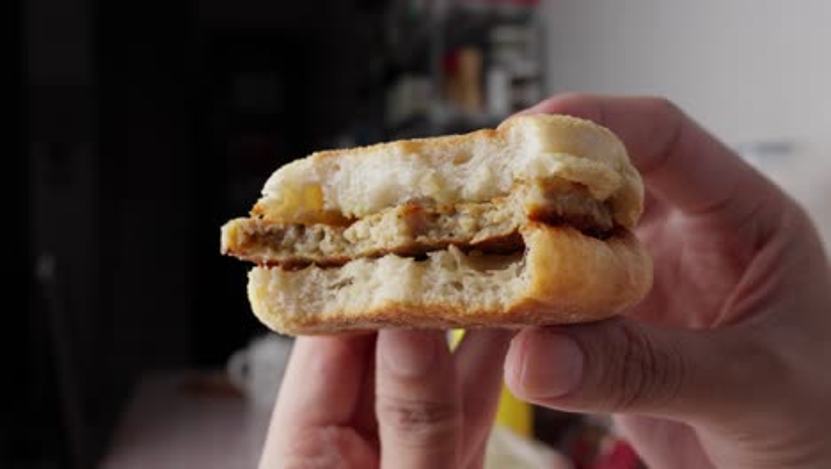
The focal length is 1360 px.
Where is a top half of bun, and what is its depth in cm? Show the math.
Location: (457, 171)
Edges: (265, 189), (627, 157)
Apparent size = √((627 − 265)² + (189 − 157)²) = 363 px
Real size ≈ 8.2 cm
Depth = focal length × real size / apparent size = 1360 × 8.2 / 363 = 30.7 cm
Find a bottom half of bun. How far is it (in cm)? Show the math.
Location: (462, 285)
Edges: (253, 302), (650, 270)
Apparent size = √((650 − 253)² + (302 − 270)²) = 398 px
Real size ≈ 8.7 cm
Depth = focal length × real size / apparent size = 1360 × 8.7 / 398 = 29.7 cm
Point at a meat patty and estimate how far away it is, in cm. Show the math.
Location: (414, 230)
Edges: (226, 247), (609, 212)
Apparent size = √((609 − 226)² + (247 − 212)²) = 385 px
Real size ≈ 8.7 cm
Depth = focal length × real size / apparent size = 1360 × 8.7 / 385 = 30.7 cm
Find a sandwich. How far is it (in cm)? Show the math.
Location: (448, 231)
Edges: (224, 253), (640, 214)
Apparent size = √((640 − 224)² + (253 − 214)²) = 418 px
Real size ≈ 9.3 cm
Depth = focal length × real size / apparent size = 1360 × 9.3 / 418 = 30.3 cm
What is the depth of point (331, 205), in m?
0.318
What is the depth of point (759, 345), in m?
0.334
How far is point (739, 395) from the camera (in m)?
0.326
